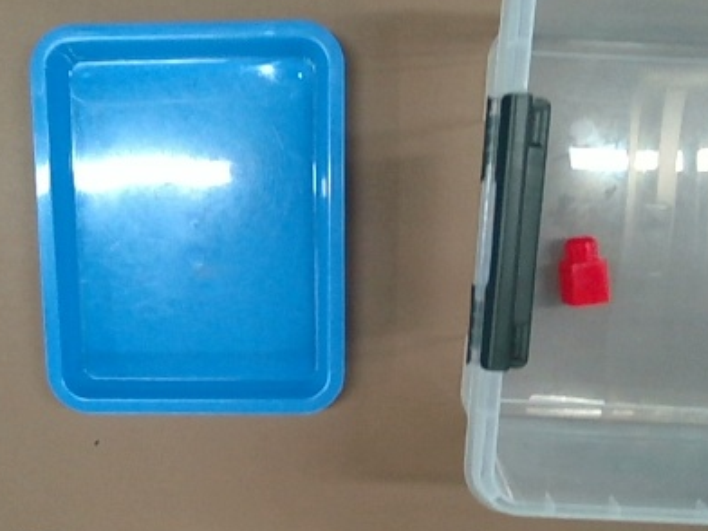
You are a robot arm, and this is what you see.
1. From this vantage point, how far off is point 26,326 (inches)?
~24.4 inches.
2. Where in the image do you see the blue tray, and how far from the camera (in inches)?
53,235, 23.2 inches
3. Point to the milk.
I don't see any milk in this image.
4. Tell me if the red block is beyond 30 inches from the camera. Answer yes or no.
No.
